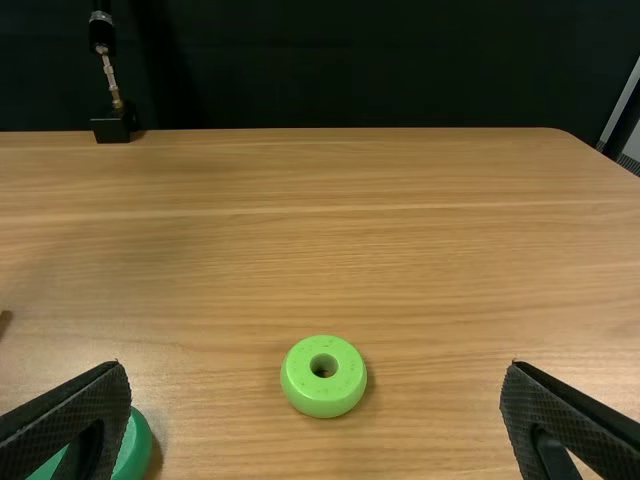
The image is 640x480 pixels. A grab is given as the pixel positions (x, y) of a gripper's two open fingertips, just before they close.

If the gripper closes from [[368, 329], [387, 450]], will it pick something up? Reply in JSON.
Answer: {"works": false, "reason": "slips"}

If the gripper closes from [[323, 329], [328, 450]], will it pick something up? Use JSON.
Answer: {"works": true}

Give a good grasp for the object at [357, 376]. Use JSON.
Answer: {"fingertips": [[265, 377], [381, 387]]}

